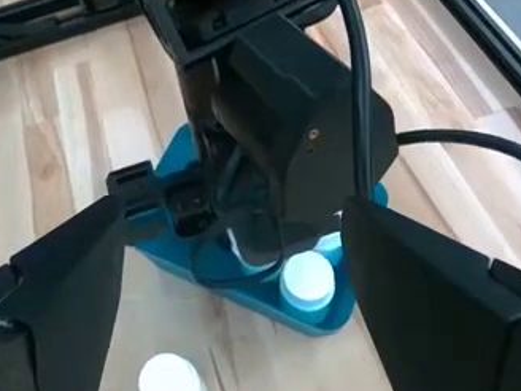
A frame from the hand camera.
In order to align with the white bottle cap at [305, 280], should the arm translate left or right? right
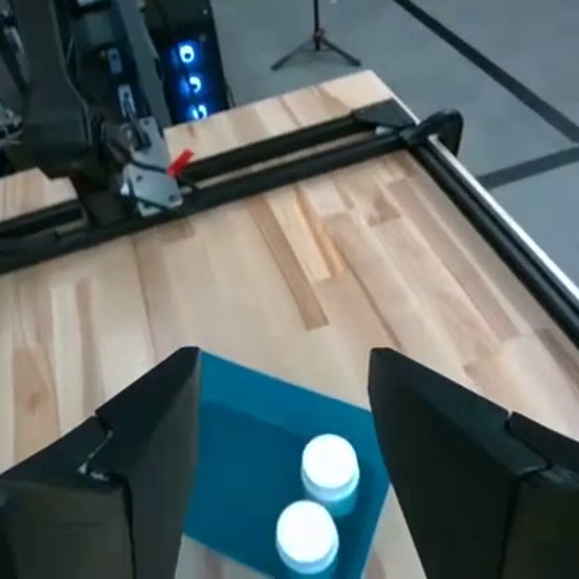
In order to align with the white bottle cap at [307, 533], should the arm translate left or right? right
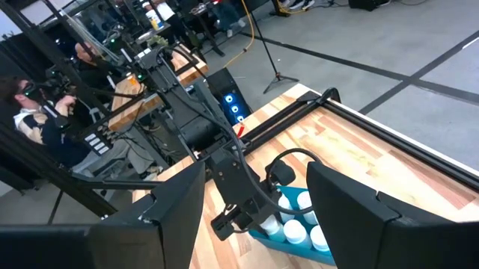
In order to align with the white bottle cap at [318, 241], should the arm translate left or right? right
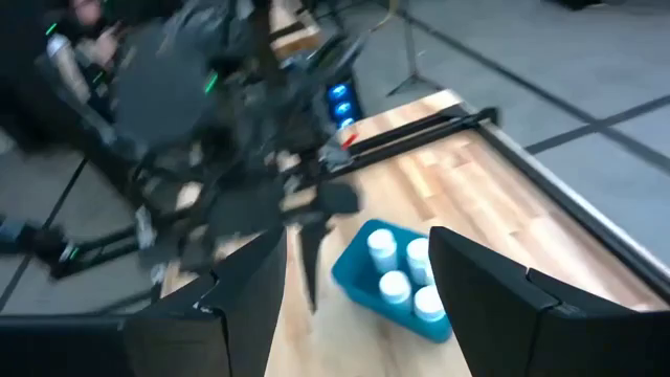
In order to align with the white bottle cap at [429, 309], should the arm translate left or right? right
